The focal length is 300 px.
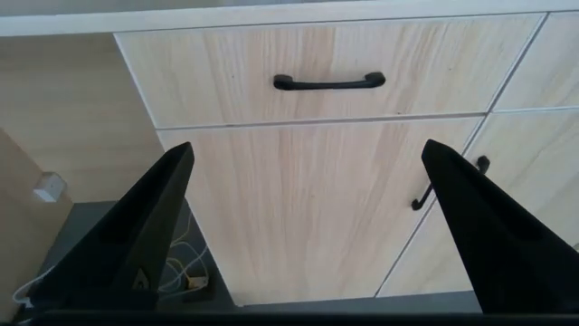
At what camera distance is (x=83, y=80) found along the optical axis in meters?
0.89

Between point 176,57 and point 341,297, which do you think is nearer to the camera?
point 176,57

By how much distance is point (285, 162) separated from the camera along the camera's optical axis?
18.42 inches

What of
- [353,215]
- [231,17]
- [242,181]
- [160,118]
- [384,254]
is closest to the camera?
[231,17]

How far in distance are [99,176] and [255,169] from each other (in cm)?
107.9

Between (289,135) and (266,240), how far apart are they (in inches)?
14.52

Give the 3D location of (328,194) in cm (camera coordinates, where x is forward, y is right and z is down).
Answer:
(55.8, 7.3, 5.8)

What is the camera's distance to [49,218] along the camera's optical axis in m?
1.18

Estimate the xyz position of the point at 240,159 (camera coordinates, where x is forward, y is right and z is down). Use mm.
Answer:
(452, -75, -6)

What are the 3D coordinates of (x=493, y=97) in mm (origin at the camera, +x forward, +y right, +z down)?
(407, 281, -91)

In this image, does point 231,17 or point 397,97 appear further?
point 397,97

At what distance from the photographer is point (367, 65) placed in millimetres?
340

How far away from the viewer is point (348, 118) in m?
0.40

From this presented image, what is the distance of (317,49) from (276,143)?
0.15m

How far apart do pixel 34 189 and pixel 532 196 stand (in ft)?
5.21

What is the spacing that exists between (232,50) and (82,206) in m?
1.32

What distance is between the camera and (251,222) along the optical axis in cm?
62.6

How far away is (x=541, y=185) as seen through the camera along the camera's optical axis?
644mm

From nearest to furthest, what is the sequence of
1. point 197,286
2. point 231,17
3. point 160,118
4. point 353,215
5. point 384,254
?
point 231,17, point 160,118, point 353,215, point 384,254, point 197,286

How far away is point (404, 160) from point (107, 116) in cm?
97.3

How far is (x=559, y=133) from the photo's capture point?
19.90 inches

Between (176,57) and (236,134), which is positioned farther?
(236,134)

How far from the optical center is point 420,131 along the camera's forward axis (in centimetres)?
44.4
